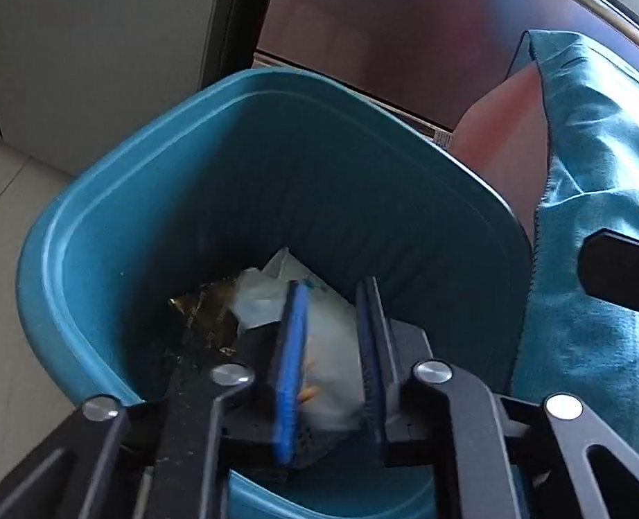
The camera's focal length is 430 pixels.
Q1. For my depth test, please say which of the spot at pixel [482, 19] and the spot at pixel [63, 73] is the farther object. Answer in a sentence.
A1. That's the spot at pixel [63, 73].

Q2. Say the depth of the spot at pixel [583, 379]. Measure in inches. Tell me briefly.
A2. Depth: 4.7 inches.

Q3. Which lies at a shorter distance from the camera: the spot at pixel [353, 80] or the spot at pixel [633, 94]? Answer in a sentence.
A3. The spot at pixel [633, 94] is closer to the camera.

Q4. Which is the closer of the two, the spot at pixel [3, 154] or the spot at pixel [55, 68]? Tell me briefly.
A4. the spot at pixel [55, 68]

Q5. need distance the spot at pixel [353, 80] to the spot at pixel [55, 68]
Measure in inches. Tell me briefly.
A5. 20.1 inches or so.

